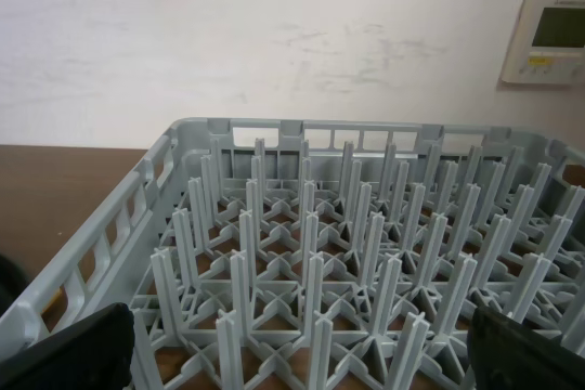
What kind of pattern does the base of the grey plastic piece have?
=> It has an open lattice pattern of crisscrossing bars.
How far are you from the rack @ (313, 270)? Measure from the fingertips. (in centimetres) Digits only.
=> 15.2
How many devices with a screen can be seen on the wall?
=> Just one.
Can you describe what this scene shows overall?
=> A grey plastic rack with rows of upright pegs sits on a brown surface against a pale wall. A light-coloured device with a dark screen is mounted on the wall at the upper right, and dark gripper fingers show at the bottom corners.
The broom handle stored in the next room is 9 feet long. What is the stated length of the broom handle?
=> The broom handle is 9 feet long.
